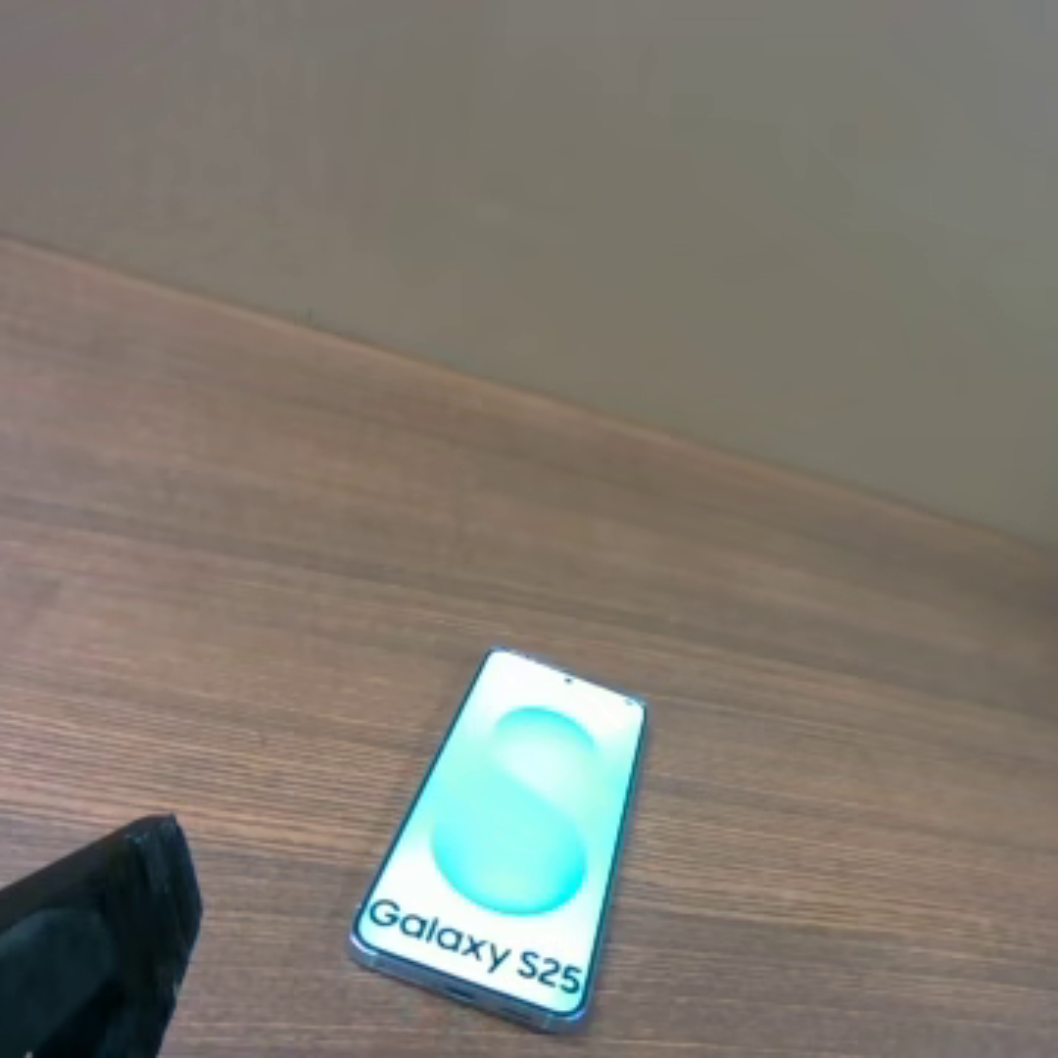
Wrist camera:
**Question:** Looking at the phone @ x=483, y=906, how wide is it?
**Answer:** 6.8 cm

